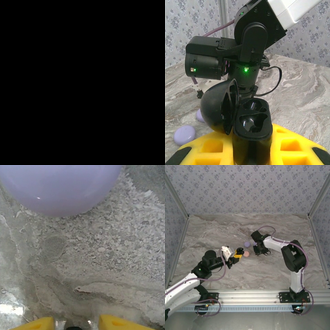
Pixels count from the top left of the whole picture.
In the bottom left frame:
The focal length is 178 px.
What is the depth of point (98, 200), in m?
0.066
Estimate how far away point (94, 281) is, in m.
0.091
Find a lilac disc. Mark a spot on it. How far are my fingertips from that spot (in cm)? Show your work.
Where the fingertips would meet: pixel (76, 324), depth ≈ 9.4 cm
Lilac disc: pixel (58, 175), depth ≈ 6.2 cm
Forward = object depth − fingertip depth = 6.2 − 9.4 = -3.2 cm
Right of the fingertips ≈ -0.7 cm
Down from the fingertips ≈ -6.4 cm
Distance = √(forward² + right² + down²) = √((-3.2)² + (-0.7)² + (-6.4)²) = 7.2 cm
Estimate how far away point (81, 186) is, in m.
0.063
